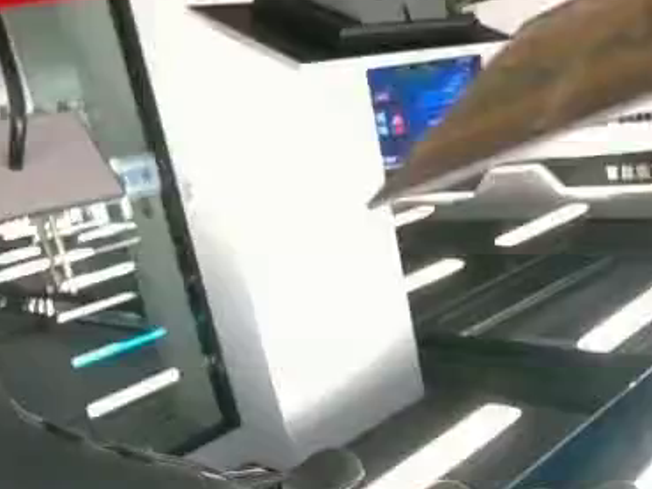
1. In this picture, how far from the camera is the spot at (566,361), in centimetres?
That's 345.5 cm.
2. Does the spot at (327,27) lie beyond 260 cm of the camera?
Nope.
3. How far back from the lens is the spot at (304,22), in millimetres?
About 1253 mm.
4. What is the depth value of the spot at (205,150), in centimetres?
It's 335.6 cm away.
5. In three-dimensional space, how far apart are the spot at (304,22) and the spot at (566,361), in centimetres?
approx 264.4 cm
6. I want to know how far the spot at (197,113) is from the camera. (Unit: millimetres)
About 3363 mm.
